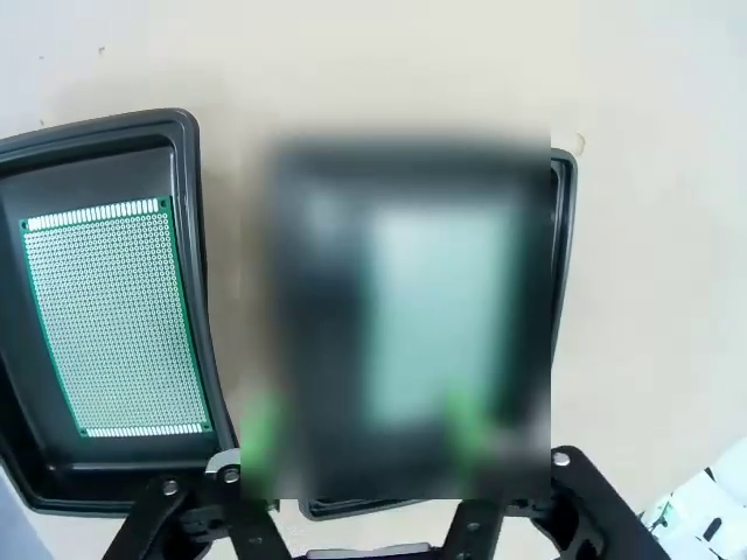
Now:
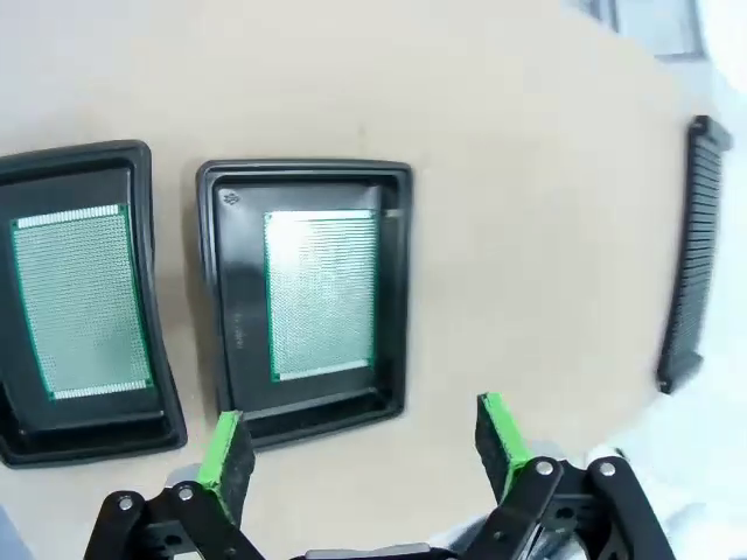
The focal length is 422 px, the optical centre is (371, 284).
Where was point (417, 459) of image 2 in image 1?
hidden
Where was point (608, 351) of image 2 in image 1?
[732, 378]
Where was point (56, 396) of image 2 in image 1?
[89, 433]
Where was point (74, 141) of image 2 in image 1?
[98, 114]
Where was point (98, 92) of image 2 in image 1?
[130, 47]
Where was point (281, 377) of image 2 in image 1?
[379, 422]
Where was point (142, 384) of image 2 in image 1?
[197, 428]
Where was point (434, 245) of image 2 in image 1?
[582, 258]
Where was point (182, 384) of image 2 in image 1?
[250, 429]
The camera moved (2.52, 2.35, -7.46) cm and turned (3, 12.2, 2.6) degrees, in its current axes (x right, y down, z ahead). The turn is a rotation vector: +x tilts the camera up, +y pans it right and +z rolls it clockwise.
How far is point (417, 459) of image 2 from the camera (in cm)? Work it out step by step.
Same point in image 1: hidden, so can't triangulate
Depth by eye ≈ 38.1 cm
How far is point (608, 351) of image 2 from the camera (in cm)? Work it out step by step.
Same point in image 1: (732, 378)
Lens distortion: too large to triangulate
Depth by eye ≈ 51.2 cm
